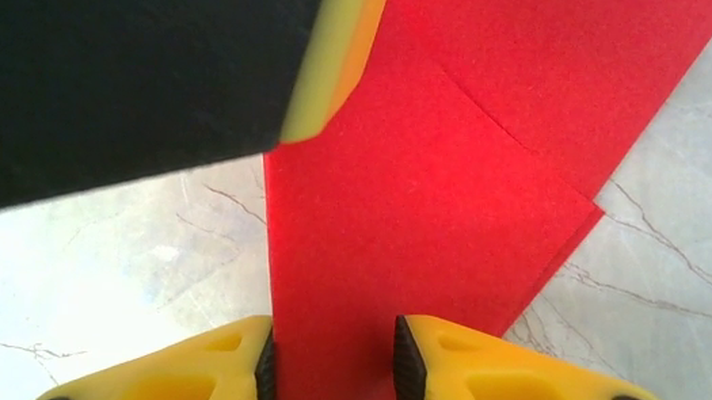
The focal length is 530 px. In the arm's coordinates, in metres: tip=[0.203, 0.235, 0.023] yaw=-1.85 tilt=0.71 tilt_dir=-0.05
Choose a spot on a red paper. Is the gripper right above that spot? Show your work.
Red paper: pixel (448, 223)
Going straight down, the gripper lands at: (346, 340)
Offset right in the picture ~ 0.020 m
Offset up in the picture ~ 0.021 m
Picture right, in the arm's axes = (cos(yaw), sin(yaw)) = (cos(-1.85), sin(-1.85)) = (-0.276, -0.961)
Picture up, in the arm's axes = (-sin(yaw), cos(yaw)) = (0.961, -0.276)
Move = offset right * picture right + offset up * picture up = 0.020 * (-0.276, -0.961) + 0.021 * (0.961, -0.276) = (0.015, -0.025) m
New position = tip + move = (0.203, 0.235) + (0.015, -0.025) = (0.218, 0.210) m
Distance to move = sqrt(0.015**2 + (-0.025)**2) = 0.029 m
Lined up (within 0.02 m)? 0.029 >= 0.02, so no
